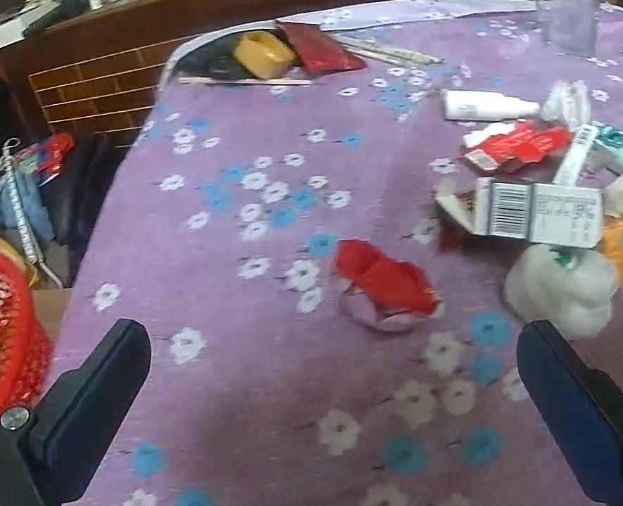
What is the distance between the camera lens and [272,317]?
0.28m

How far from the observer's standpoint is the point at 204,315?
0.950 feet

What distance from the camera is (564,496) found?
16.9cm

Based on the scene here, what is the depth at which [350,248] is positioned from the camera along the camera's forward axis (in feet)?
0.88

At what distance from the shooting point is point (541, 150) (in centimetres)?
30.3

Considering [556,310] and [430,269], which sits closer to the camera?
[556,310]

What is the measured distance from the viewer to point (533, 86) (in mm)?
456

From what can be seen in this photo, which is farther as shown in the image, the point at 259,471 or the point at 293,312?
the point at 293,312

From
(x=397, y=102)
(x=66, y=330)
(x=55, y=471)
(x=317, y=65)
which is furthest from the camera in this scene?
(x=317, y=65)

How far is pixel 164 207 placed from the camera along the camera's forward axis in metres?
0.38

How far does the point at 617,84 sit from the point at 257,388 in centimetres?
56.9

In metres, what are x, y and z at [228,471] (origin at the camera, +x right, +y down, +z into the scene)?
(-0.046, 0.120, 0.213)

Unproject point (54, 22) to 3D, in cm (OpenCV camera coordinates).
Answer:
(-66.6, -55.2, 83.7)

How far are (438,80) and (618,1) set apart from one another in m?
3.43

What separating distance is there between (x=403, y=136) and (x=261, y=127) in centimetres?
15.6

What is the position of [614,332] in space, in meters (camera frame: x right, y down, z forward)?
(0.192, 0.058, 0.226)

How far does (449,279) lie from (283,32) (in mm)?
468

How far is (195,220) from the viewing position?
0.36 metres

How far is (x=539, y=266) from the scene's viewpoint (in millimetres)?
220

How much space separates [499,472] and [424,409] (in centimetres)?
5.6

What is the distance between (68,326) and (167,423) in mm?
122

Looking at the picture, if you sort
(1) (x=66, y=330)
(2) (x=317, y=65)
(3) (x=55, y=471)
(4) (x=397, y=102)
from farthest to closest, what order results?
(2) (x=317, y=65), (4) (x=397, y=102), (1) (x=66, y=330), (3) (x=55, y=471)

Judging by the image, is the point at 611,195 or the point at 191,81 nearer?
the point at 611,195
